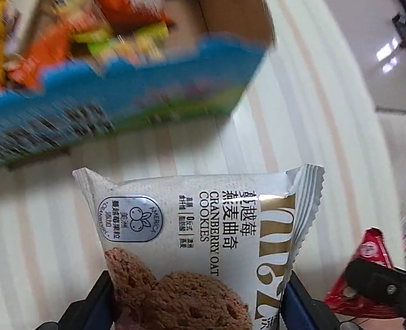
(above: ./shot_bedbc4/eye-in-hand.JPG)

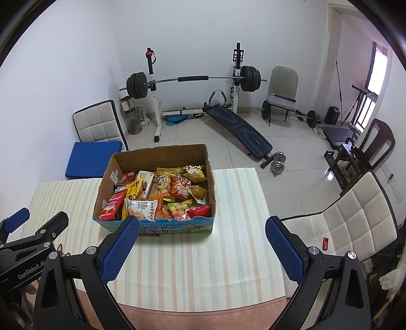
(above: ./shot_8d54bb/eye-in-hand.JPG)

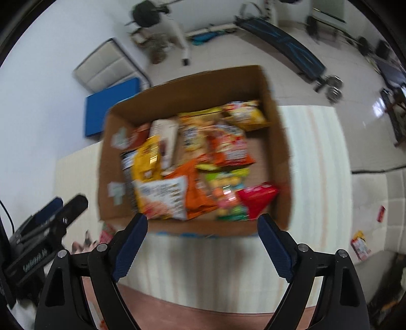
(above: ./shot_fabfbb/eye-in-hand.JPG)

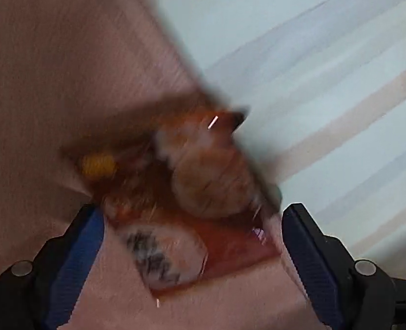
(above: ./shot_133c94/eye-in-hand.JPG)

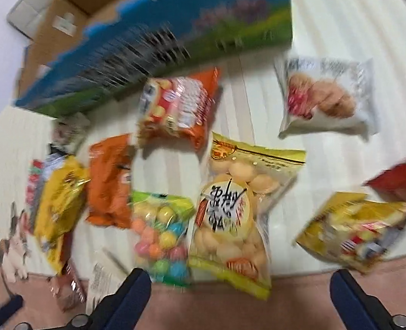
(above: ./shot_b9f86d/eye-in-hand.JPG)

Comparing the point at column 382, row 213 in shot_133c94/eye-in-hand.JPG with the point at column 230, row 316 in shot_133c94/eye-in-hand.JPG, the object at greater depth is the point at column 230, row 316 in shot_133c94/eye-in-hand.JPG.
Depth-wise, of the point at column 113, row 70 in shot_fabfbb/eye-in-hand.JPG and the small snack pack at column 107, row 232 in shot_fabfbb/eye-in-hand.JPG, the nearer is the small snack pack at column 107, row 232 in shot_fabfbb/eye-in-hand.JPG.
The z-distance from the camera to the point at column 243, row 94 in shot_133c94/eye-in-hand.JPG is 9 cm.
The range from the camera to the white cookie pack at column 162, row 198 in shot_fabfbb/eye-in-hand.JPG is 25 cm.
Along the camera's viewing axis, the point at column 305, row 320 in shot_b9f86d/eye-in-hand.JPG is 14 cm out.
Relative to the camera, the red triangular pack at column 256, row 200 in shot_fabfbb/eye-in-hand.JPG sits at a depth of 23 cm.
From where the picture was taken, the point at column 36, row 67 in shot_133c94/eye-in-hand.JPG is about 8 cm away.
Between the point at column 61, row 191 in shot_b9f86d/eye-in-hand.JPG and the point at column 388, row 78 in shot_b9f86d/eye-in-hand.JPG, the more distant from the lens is the point at column 61, row 191 in shot_b9f86d/eye-in-hand.JPG.
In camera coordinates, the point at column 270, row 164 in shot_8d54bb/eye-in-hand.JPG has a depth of 143 cm.
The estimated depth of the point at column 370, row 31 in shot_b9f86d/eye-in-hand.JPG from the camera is 16 cm.
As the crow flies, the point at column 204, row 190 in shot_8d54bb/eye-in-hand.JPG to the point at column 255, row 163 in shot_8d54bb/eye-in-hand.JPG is 110 cm.
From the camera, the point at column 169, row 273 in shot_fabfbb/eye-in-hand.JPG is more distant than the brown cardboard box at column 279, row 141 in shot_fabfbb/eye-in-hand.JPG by 9 cm.
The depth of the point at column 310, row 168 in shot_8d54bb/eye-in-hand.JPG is 139 cm.
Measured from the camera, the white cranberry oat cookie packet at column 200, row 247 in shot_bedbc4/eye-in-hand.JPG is 9 cm away.
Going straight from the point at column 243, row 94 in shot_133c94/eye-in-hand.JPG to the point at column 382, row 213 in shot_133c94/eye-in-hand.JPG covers 9 cm.
